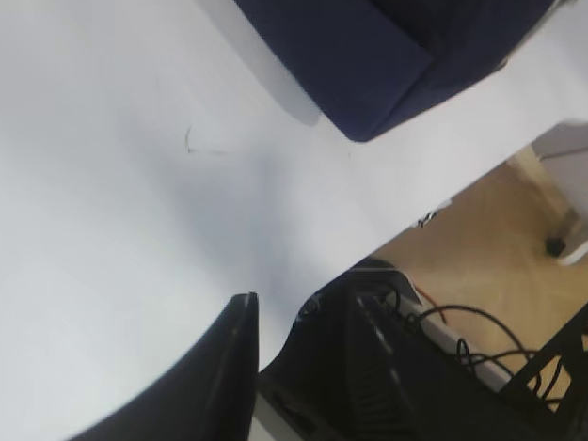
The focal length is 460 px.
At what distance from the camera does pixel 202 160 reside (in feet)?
1.16

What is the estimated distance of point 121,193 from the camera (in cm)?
33.6

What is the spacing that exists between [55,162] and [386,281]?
2.761 feet

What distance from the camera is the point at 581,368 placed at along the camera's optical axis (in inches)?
21.03

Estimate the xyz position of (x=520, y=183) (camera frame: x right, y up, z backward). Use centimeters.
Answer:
(63.3, 10.3, -129.8)

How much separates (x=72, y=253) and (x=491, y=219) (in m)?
1.17

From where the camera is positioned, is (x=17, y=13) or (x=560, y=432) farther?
(x=560, y=432)

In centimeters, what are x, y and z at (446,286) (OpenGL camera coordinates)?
(39.7, -17.1, -121.6)

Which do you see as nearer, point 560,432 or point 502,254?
point 560,432

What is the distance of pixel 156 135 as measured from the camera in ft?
1.13

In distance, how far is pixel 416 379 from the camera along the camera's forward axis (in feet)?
0.26

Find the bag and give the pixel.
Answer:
(370, 61)

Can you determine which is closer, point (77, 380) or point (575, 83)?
point (77, 380)

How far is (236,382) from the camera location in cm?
8.7

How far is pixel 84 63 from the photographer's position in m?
0.33

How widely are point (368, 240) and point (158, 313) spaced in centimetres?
17.8

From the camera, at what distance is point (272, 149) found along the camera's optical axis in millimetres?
372

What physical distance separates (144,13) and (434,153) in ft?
0.87
